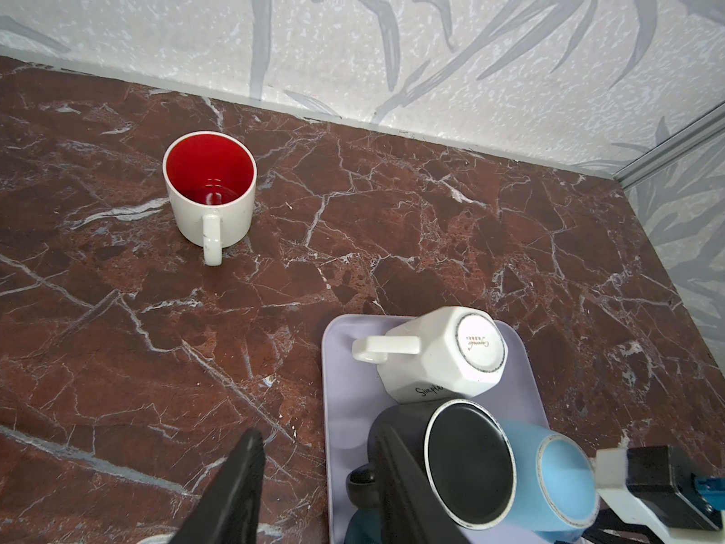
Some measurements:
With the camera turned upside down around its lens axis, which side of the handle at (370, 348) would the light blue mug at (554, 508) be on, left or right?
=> left
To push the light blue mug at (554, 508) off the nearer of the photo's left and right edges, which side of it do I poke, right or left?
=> left
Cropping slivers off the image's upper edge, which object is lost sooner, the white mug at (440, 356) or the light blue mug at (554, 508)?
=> the white mug
